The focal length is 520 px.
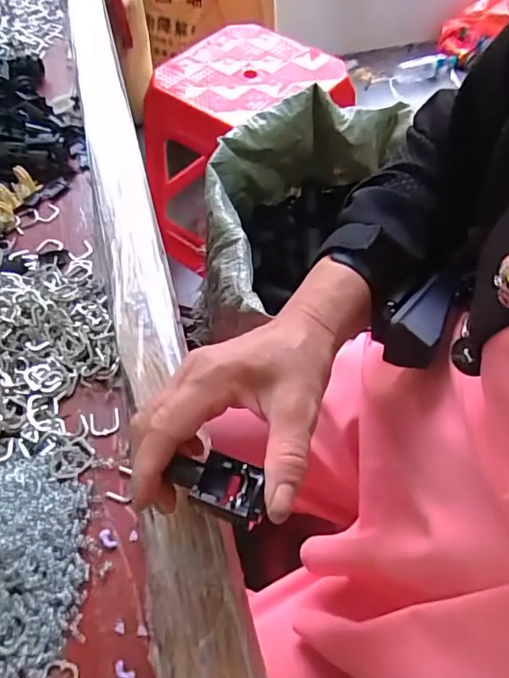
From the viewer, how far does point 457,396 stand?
11.12 inches

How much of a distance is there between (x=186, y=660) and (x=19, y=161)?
41.1 centimetres

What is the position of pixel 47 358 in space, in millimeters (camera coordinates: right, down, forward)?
(-144, 13, 357)

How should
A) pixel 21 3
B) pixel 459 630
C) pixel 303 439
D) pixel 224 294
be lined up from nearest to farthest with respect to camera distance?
pixel 303 439, pixel 459 630, pixel 224 294, pixel 21 3

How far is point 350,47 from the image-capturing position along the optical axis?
5.697 ft

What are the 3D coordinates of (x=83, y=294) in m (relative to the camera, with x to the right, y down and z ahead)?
(-0.128, -0.034, 0.385)

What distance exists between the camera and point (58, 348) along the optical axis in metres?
0.360

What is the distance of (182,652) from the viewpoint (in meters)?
0.257

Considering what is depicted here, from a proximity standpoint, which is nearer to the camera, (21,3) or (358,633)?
(358,633)

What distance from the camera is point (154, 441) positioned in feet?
0.762

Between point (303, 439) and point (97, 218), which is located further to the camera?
point (97, 218)

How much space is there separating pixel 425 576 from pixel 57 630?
0.197 meters

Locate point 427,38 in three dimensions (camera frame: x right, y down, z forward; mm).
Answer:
(602, -1050, 1795)

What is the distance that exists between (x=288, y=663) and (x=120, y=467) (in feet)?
0.608

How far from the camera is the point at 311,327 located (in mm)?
272

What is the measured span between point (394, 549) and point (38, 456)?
0.222 meters

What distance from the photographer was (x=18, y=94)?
49.3 centimetres

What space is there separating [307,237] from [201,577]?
542mm

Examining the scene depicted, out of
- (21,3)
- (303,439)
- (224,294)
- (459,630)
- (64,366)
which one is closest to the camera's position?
(303,439)

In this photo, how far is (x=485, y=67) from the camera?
0.279 meters

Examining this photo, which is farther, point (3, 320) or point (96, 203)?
point (96, 203)

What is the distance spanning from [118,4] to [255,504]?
1.251 meters

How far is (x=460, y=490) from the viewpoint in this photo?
277 mm
